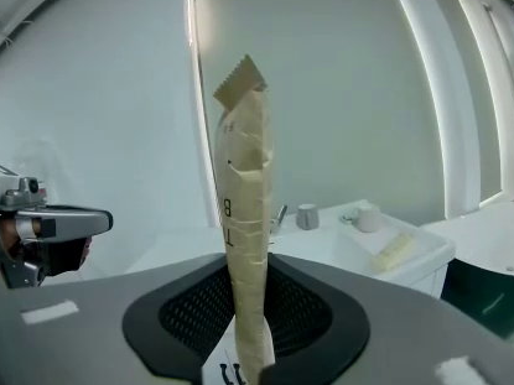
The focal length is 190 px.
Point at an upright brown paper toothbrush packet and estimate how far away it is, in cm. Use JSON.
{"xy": [243, 224], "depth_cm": 7.7}
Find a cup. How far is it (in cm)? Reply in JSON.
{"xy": [307, 216], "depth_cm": 71.5}
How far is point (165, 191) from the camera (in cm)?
81.0
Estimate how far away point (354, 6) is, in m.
0.916
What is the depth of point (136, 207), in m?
0.817
